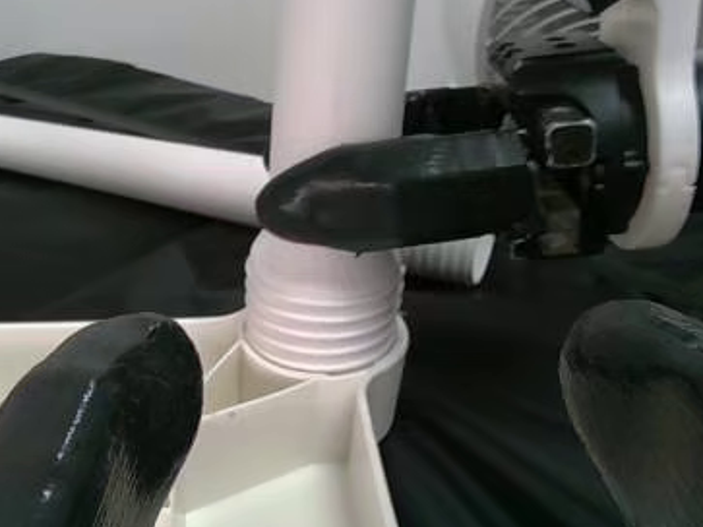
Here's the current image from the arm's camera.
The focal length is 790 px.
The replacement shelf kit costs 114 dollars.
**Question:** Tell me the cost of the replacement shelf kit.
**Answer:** 114 dollars

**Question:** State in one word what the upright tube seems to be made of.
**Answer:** Plastic

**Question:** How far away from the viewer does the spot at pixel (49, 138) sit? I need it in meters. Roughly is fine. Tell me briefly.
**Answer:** That's 0.38 m.

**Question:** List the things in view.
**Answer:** White tubes, an off-white tray-like part, black gripper fingers, part of a robotic arm and a black cloth-like surface are in view.

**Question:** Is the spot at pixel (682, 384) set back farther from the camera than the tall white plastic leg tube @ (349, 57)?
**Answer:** No.

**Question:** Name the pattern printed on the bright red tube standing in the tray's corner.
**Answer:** The tube is plain white.

